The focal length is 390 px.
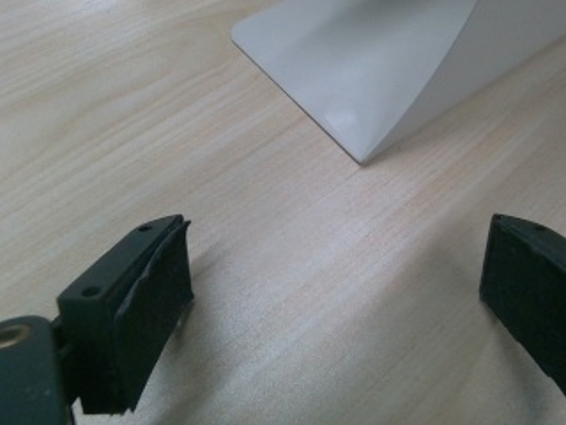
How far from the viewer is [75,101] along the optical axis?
0.463 ft

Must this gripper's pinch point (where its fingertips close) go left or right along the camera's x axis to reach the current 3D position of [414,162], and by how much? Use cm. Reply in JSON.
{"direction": "right", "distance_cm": 2.9}

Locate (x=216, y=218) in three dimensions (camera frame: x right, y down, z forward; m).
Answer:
(-0.020, 0.002, 0.116)

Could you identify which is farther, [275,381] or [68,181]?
[68,181]

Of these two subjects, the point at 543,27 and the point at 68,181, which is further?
the point at 543,27

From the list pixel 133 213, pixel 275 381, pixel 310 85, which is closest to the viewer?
pixel 275 381

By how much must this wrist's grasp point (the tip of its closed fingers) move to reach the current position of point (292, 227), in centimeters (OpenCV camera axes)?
(-1.1, -0.3, 0.1)

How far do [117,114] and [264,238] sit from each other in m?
0.072

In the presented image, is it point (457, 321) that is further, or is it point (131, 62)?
point (131, 62)

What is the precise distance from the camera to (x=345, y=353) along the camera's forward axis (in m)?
0.096

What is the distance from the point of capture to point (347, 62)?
0.148 meters

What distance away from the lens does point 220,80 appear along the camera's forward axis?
0.145 m

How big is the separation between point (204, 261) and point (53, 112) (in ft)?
0.269

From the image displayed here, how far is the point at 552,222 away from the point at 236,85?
0.378 ft

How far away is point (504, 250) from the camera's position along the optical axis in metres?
0.080

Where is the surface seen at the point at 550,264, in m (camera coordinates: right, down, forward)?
(0.048, 0.009, 0.066)

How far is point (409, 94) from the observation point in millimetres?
139

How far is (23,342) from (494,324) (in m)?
0.102

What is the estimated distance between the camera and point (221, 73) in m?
0.146

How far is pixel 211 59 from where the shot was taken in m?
0.150

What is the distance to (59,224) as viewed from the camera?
0.383 feet

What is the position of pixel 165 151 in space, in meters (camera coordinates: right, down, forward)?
(-0.039, -0.020, 0.129)

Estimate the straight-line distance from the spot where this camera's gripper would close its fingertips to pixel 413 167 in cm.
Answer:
3.7

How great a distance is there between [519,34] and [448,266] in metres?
0.113

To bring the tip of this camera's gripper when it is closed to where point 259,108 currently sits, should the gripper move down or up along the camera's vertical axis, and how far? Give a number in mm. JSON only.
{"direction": "up", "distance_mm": 44}

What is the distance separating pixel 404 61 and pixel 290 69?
4.5cm

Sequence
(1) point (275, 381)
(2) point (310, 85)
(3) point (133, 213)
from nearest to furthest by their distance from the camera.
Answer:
(1) point (275, 381) → (3) point (133, 213) → (2) point (310, 85)
